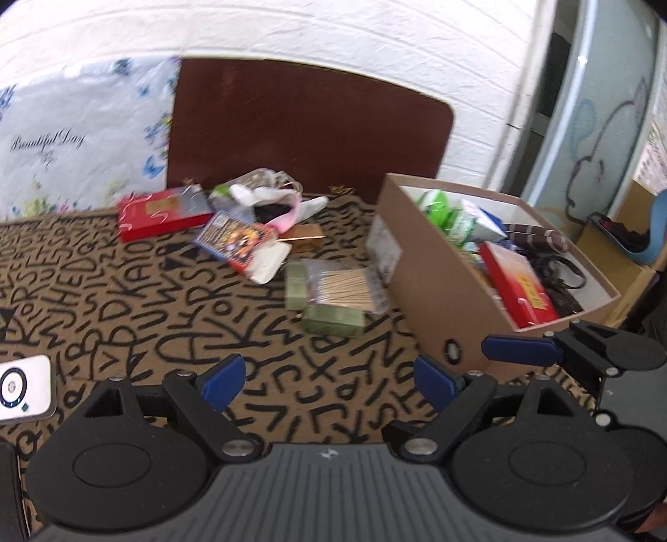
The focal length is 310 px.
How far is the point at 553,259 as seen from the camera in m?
0.390

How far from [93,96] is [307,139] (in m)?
0.369

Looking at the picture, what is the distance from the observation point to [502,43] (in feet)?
1.465

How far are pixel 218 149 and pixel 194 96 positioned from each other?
0.100m

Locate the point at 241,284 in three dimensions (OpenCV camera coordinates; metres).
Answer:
(-0.101, 0.003, 0.355)

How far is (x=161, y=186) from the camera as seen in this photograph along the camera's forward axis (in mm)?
444

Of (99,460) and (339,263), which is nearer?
(99,460)

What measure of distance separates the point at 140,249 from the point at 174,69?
0.270 meters

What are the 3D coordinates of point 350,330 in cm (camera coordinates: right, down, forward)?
(2.3, 4.9, 31.4)

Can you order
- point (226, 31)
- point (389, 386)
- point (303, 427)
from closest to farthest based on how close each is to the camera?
1. point (303, 427)
2. point (389, 386)
3. point (226, 31)

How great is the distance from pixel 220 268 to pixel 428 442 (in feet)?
1.139

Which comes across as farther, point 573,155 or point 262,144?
point 573,155

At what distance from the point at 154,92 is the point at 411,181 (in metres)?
0.402

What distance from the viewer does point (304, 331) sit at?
318 mm

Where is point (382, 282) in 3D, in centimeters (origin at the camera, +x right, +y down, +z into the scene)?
(7.2, 0.0, 40.4)

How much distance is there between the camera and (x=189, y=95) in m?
0.369

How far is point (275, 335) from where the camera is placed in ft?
1.006

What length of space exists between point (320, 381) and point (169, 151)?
41.0cm

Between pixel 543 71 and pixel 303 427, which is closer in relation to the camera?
pixel 303 427

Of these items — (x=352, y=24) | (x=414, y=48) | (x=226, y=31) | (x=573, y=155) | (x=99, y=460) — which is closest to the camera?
(x=99, y=460)

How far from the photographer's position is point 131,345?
0.252 metres

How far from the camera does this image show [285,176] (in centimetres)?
46.9

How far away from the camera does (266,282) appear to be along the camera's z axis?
363 mm
